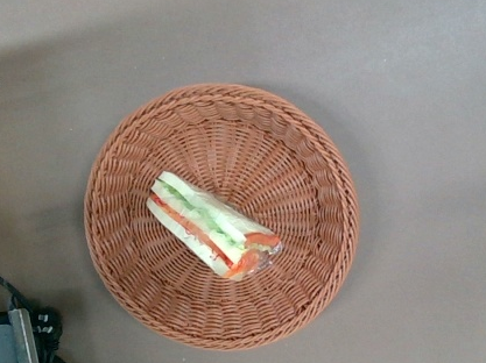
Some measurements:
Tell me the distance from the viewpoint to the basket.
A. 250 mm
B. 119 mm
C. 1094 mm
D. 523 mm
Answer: D
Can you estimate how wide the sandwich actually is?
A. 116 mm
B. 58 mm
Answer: B
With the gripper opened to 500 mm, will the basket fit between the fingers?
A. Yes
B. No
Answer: A
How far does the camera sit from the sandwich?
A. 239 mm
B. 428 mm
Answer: B
